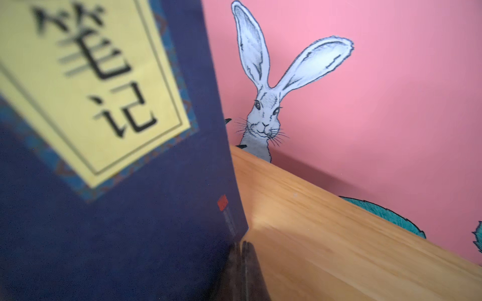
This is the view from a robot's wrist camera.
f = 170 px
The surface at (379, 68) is 2 inches above the table.
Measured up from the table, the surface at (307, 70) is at 1 inch.
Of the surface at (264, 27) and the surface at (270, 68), the surface at (270, 68) is lower.
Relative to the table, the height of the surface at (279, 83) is 0 inches.
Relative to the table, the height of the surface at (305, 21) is 3 inches.
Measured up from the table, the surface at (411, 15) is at 4 inches.
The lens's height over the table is 4 inches.
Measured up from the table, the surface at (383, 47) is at 3 inches.
